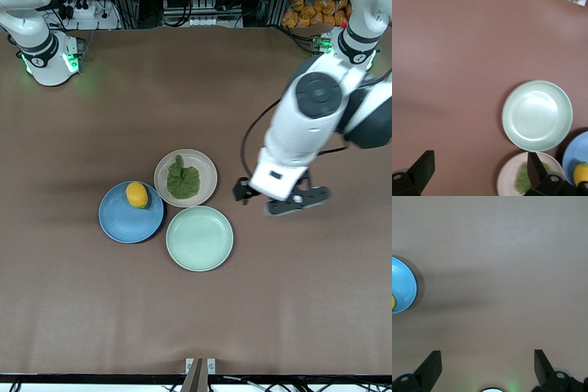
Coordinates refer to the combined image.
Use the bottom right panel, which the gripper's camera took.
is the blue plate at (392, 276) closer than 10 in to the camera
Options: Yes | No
No
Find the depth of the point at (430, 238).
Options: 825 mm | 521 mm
521 mm
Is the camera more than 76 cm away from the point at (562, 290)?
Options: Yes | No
No
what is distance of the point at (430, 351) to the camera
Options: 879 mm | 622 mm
622 mm
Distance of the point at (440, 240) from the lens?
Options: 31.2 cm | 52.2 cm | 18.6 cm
52.2 cm
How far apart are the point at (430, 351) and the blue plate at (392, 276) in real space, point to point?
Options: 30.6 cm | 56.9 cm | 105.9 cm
30.6 cm
